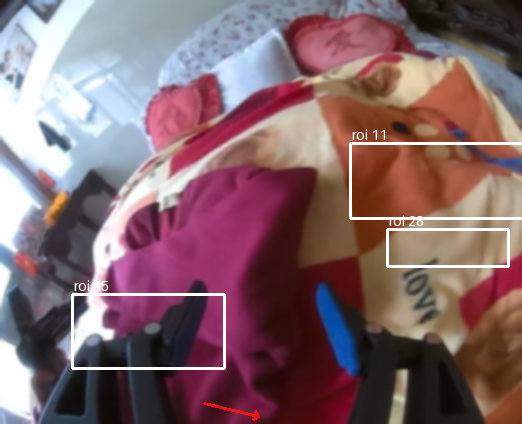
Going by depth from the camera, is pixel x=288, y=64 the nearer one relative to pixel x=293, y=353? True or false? false
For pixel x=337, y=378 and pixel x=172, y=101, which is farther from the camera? pixel x=172, y=101
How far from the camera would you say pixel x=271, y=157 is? 24.9 cm
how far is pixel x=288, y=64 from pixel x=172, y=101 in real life 45.5 cm
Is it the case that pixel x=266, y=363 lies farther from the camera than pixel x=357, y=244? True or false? false
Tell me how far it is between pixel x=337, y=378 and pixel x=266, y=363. 5.4 cm
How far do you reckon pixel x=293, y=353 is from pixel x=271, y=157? 20.3 cm
